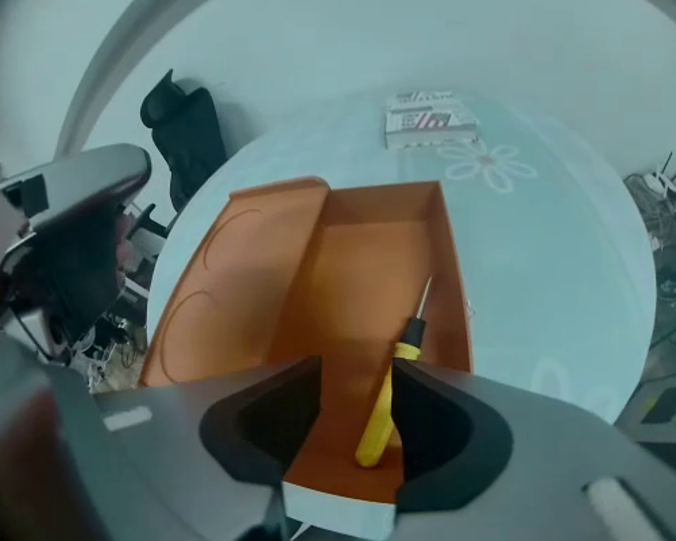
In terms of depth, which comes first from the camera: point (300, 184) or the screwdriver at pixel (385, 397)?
Pretty sure it's the screwdriver at pixel (385, 397).
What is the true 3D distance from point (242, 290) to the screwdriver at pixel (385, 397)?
approx 0.141m
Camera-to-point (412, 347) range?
Roughly 0.143m from the viewpoint.
